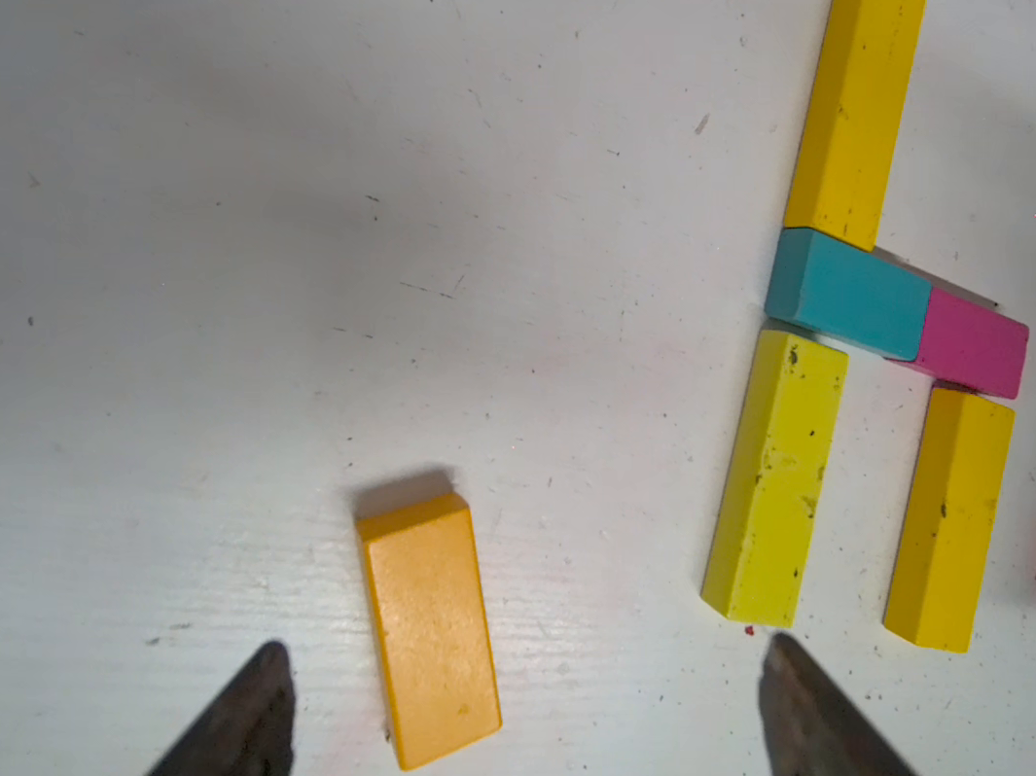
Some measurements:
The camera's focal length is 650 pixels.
Q1. how far away is the short yellow block at column 936, row 584 from the camera in this shot
Use inches. Reply in plain English.
A1. Somewhere near 9.5 inches.

Q2. Let's figure out how wide the long teal block at column 845, row 293 is. Use inches. Reply in plain English.
A2. I'd estimate 1.1 inches.

Q3. Give me the width of the short yellow block at column 936, row 584, please. Use inches. Reply in plain English.
A3. I'd estimate 1.3 inches.

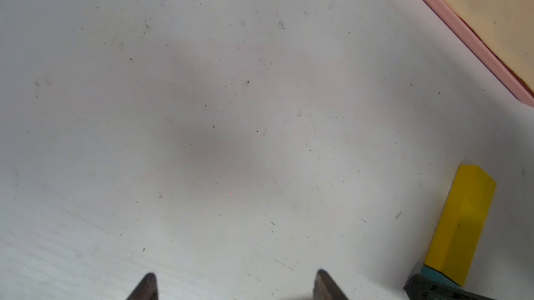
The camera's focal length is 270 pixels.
Q4. how far away is the yellow-green block at column 469, row 199 from the camera in this shot
Use inches. Reply in plain English.
A4. Somewhere near 8.7 inches.

